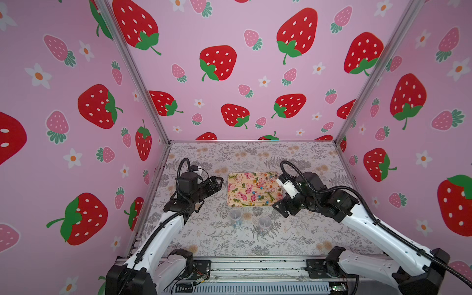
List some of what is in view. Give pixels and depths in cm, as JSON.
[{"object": "clear jar blue candies", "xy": [236, 218], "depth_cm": 79.4}, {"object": "clear jar", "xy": [265, 222], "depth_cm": 91.4}]
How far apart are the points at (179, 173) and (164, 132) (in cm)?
68.8
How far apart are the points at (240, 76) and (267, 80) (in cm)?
14.2
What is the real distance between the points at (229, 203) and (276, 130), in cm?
58.6
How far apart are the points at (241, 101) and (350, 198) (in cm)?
76.4
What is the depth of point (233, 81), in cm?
95.4
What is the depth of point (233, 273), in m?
0.751
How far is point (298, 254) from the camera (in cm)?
79.8
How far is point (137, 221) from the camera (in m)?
0.933
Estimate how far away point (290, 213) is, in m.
0.643
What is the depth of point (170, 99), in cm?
103.4
